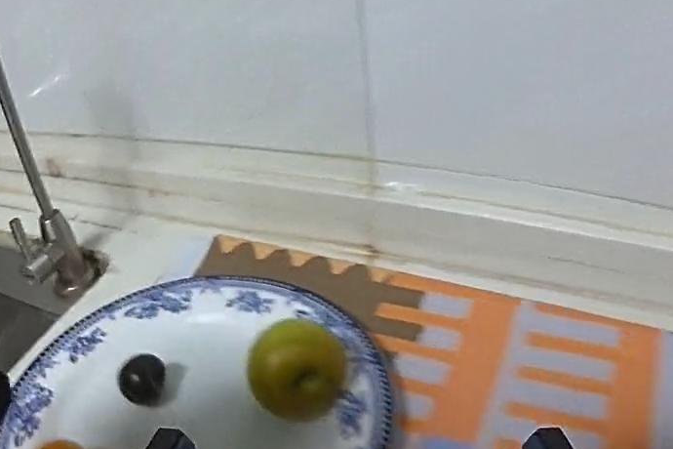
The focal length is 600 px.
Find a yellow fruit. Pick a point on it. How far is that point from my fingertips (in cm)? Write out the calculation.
Where the fingertips would meet: pixel (363, 440), depth: about 12.9 cm
Yellow fruit: pixel (297, 367), depth: about 27.8 cm
Forward = object depth - fingertip depth = 27.8 - 12.9 = 14.9 cm
Right of the fingertips: about -2.9 cm
Down from the fingertips: about 0.7 cm
Distance = sqrt(forward^2 + right^2 + down^2) = sqrt(14.9^2 + (-2.9)^2 + 0.7^2) = 15.2 cm
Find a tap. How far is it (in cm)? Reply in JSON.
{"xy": [59, 257], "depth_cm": 40.9}
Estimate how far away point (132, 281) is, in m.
0.408
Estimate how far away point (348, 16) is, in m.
0.326
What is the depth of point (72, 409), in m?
0.308
